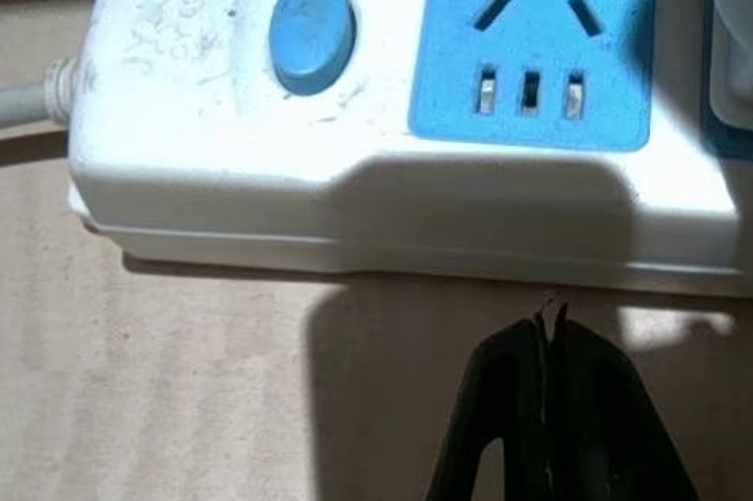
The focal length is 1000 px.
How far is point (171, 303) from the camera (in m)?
0.167
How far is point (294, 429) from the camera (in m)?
0.157
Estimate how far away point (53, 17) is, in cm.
19.2
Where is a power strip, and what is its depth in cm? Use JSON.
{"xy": [395, 194], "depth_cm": 14.1}
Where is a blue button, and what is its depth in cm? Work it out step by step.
Position in the image: (312, 33)
Edge pixels: (269, 28), (356, 39)
Apparent size = sqrt((356 - 269)^2 + (39 - 28)^2) = 88 px
True size ≈ 1.3 cm
Depth = focal length * true size / apparent size = 1000 * 1.3 / 88 = 14.8 cm
